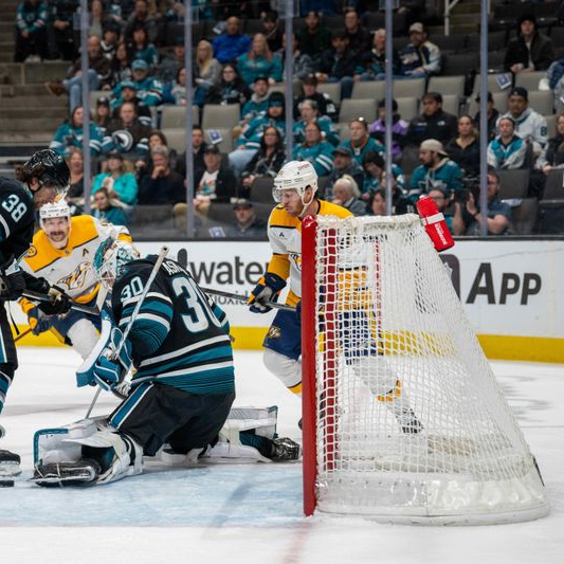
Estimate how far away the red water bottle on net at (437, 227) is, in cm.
756.6
